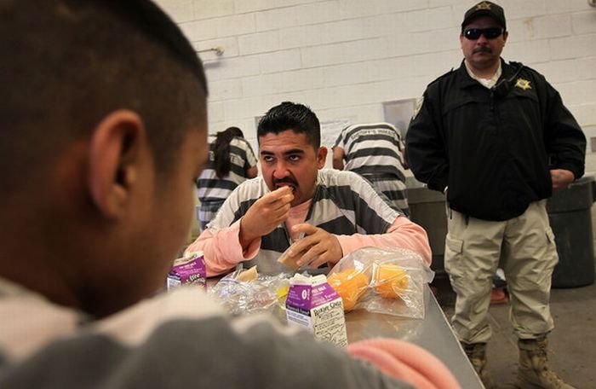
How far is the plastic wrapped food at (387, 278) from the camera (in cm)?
91.9
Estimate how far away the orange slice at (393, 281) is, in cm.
92.0
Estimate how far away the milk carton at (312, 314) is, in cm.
74.8
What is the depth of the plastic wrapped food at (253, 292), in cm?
97.8
